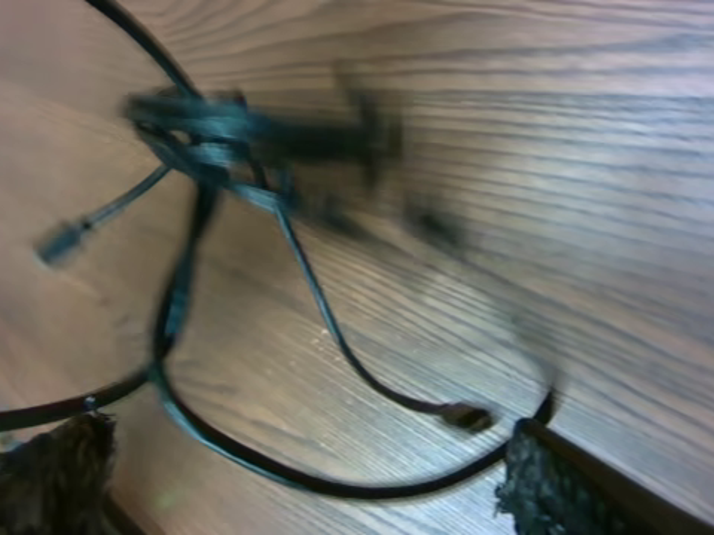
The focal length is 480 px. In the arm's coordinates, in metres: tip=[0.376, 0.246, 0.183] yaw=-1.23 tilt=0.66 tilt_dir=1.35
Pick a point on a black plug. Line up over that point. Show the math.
Black plug: pixel (464, 416)
Spot straight below the gripper: (514, 303)
Gap right in the image ≈ -0.024 m
Gap up in the image ≈ -0.068 m
Image right, in the arm's axes = (cos(yaw), sin(yaw)) = (cos(-1.23), sin(-1.23)) = (0.334, -0.942)
Image up, in the arm's axes = (-sin(yaw), cos(yaw)) = (0.942, 0.334)
Move = gap right × image right + gap up × image up = -0.024 × (0.334, -0.942) + (-0.068) × (0.942, 0.334) = (-0.072, 0.000) m
New position = tip + move = (0.376, 0.246) + (-0.072, 0.000) = (0.304, 0.246) m
Distance to move = √((-0.072)² + 0.000²) = 0.072 m
Lined up before the move (within 0.02 m)? 0.072 ≥ 0.02, so no
